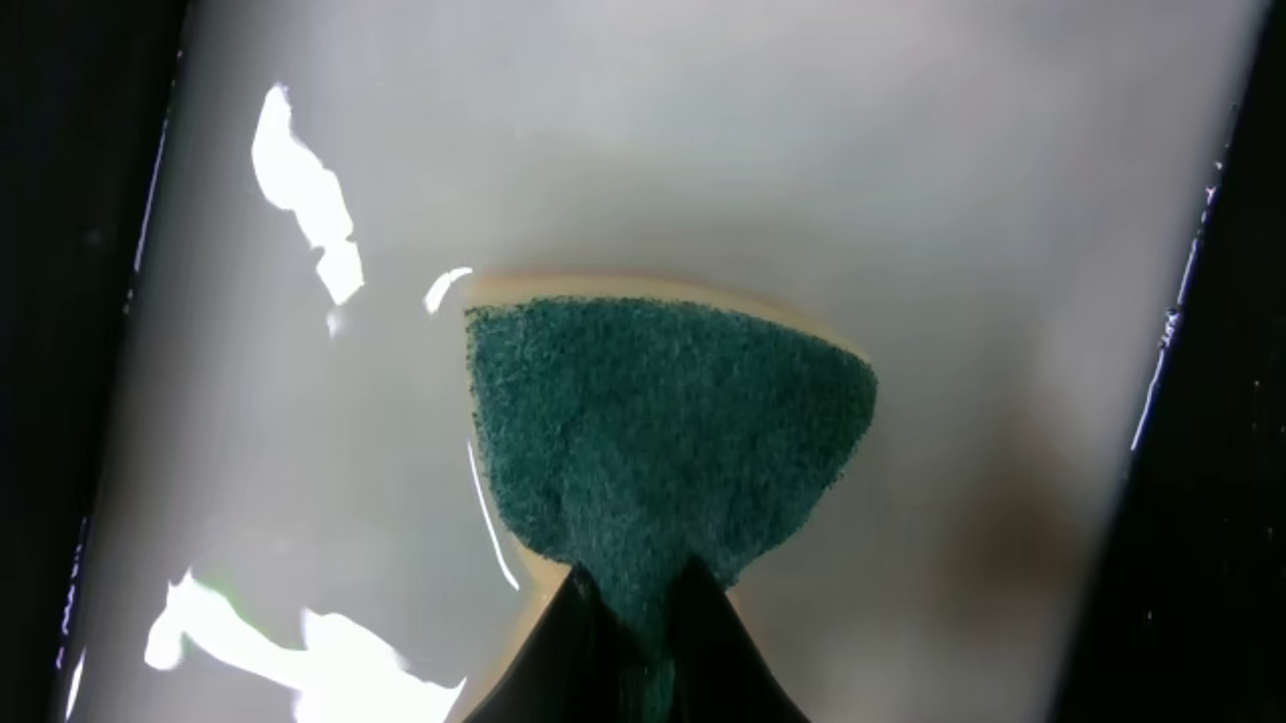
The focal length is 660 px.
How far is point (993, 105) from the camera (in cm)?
11.1
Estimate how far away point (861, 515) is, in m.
0.115
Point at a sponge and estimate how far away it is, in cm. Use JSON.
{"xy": [676, 404], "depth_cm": 9.4}
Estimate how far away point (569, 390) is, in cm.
9.4
